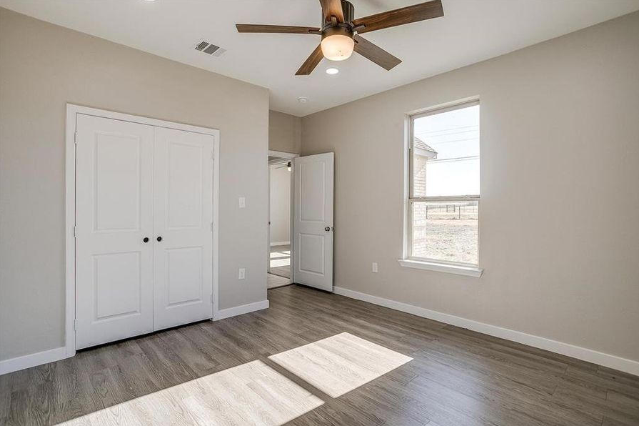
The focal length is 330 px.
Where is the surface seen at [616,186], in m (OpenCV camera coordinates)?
(2.35, -0.21, 2.63)

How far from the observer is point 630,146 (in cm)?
256

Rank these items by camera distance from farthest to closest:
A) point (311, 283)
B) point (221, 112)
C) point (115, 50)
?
1. point (311, 283)
2. point (221, 112)
3. point (115, 50)

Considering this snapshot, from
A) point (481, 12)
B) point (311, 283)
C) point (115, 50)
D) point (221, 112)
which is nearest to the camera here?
point (481, 12)

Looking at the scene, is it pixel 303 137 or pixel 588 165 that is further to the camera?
pixel 303 137

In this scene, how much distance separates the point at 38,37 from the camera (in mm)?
2656

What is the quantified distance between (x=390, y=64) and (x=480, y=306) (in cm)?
250

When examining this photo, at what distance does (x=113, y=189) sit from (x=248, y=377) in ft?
6.67

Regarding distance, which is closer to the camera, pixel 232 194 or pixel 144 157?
pixel 144 157

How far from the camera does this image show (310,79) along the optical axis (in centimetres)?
383

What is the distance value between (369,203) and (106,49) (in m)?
3.25

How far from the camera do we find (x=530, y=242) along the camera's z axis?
307cm

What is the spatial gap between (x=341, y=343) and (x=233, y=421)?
1333mm

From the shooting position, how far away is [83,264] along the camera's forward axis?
2.86 meters

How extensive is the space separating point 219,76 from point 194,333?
2.75m

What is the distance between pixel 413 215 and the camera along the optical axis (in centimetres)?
407

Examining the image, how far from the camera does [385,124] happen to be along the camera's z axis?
423 centimetres

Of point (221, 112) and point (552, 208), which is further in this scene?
point (221, 112)

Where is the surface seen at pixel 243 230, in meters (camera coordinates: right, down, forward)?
(-0.91, 0.21, 3.95)

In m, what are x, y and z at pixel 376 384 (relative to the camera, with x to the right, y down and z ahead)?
(0.40, 1.22, 2.35)

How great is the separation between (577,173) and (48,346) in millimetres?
4595

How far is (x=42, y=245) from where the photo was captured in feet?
8.75

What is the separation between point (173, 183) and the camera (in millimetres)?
3408
